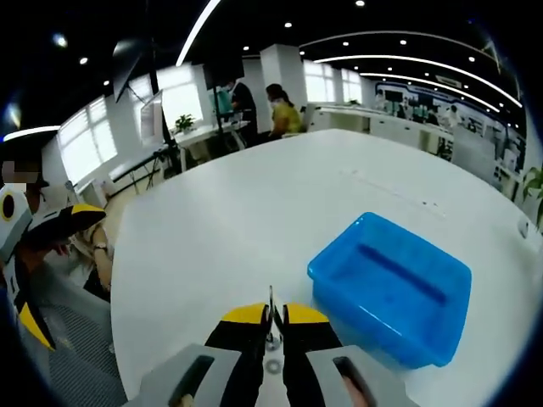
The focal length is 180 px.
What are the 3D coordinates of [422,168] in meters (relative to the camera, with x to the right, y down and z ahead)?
(0.503, -0.162, 0.434)

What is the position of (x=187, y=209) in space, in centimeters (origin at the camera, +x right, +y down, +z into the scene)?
(-19.9, -1.7, 37.8)

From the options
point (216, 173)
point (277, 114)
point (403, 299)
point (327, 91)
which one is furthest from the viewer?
point (327, 91)

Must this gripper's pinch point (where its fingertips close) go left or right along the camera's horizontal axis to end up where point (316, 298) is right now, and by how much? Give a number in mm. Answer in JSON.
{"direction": "right", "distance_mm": 42}

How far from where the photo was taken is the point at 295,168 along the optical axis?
483 millimetres

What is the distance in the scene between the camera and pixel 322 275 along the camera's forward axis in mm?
143

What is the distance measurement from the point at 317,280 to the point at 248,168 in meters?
0.448

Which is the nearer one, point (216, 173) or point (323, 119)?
point (216, 173)

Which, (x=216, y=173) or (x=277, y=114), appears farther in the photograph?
(x=277, y=114)

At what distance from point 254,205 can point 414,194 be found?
1.189ft

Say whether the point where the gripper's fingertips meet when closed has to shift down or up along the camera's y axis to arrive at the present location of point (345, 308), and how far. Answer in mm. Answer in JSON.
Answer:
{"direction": "down", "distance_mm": 20}

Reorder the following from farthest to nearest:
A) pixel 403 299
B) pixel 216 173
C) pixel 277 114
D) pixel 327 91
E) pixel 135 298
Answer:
1. pixel 327 91
2. pixel 277 114
3. pixel 216 173
4. pixel 135 298
5. pixel 403 299

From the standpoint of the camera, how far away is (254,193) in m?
0.389

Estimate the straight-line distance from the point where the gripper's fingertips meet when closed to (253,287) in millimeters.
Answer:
86

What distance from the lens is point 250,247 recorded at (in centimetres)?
25.9

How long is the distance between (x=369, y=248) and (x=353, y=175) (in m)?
0.263

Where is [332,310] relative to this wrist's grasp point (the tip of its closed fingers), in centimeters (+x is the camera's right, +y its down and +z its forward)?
(5.6, 3.6, 3.4)

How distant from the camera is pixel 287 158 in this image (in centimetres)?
55.5

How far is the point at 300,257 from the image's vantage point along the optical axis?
233mm

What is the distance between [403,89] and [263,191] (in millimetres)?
6136

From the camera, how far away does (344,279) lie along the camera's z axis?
191 millimetres

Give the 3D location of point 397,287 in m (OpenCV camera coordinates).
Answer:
(0.146, 0.085, 0.163)

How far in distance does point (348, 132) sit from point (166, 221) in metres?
0.972

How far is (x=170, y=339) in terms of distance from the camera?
0.474 feet

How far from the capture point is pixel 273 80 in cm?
306.3

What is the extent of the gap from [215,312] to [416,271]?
0.248 m

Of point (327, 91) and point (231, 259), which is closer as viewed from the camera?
point (231, 259)
